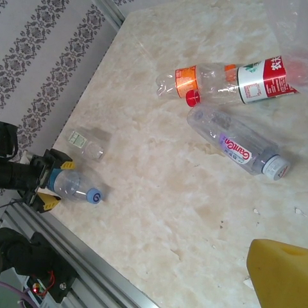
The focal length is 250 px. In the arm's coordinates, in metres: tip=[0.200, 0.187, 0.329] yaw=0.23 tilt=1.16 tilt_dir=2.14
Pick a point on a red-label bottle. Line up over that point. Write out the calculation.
Red-label bottle: pixel (260, 78)
Spot straight below the gripper: (281, 301)
Error right in the image ≈ 0.076 m, ignoring height (the point only appears left of the landing spot because of the viewpoint)
Error up in the image ≈ 0.291 m
Image right, in the arm's axes = (cos(yaw), sin(yaw)) = (cos(0.23), sin(0.23)) = (0.974, 0.228)
Image up, in the arm's axes = (-sin(yaw), cos(yaw)) = (-0.228, 0.974)
Move = error right × image right + error up × image up = 0.076 × (0.974, 0.228) + 0.291 × (-0.228, 0.974) = (0.008, 0.301) m
New position = tip + move = (0.200, 0.187) + (0.008, 0.301) = (0.208, 0.488) m
Length of the move = √(0.008² + 0.301²) = 0.301 m
Lined up before moving (within 0.02 m)? 0.301 ≥ 0.02, so no
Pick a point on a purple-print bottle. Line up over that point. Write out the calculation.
Purple-print bottle: pixel (238, 147)
Spot straight below the gripper: (281, 301)
Error right in the image ≈ 0.013 m, ignoring height (the point only appears left of the landing spot because of the viewpoint)
Error up in the image ≈ 0.193 m
Image right, in the arm's axes = (cos(yaw), sin(yaw)) = (cos(0.23), sin(0.23)) = (0.974, 0.228)
Image up, in the arm's axes = (-sin(yaw), cos(yaw)) = (-0.228, 0.974)
Move = error right × image right + error up × image up = 0.013 × (0.974, 0.228) + 0.193 × (-0.228, 0.974) = (-0.031, 0.191) m
New position = tip + move = (0.200, 0.187) + (-0.031, 0.191) = (0.169, 0.378) m
Length of the move = √((-0.031)² + 0.191²) = 0.193 m
Lined up before moving (within 0.02 m)? 0.193 ≥ 0.02, so no
